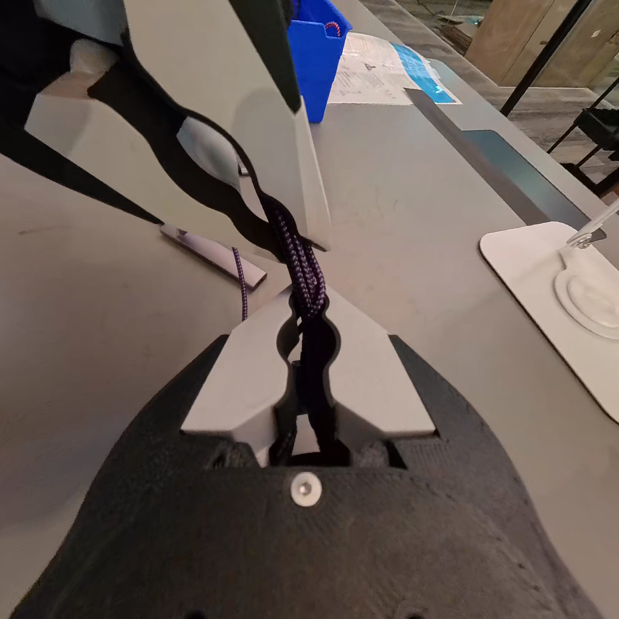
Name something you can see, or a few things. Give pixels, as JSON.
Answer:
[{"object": "flat silver hub", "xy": [213, 249]}]

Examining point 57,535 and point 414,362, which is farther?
point 57,535

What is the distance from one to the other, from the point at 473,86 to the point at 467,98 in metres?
2.697

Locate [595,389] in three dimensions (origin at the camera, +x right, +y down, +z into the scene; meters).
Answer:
(0.254, 0.071, 0.231)

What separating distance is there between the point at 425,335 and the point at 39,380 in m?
0.292

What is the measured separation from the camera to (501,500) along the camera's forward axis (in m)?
0.052

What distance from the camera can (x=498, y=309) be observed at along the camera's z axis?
0.264m

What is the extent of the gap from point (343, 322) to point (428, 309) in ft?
0.594

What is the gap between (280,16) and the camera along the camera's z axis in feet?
0.188

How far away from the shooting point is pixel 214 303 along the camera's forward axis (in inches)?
8.59

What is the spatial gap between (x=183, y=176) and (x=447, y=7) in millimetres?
5466

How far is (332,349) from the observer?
10.2 centimetres

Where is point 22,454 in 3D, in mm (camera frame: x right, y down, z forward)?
(-169, 85, 153)

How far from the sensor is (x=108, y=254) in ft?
0.733

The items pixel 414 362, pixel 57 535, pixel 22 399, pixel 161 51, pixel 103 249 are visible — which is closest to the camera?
pixel 161 51

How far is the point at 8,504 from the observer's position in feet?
0.465

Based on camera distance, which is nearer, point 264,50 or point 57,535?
point 264,50

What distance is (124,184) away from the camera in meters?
0.085
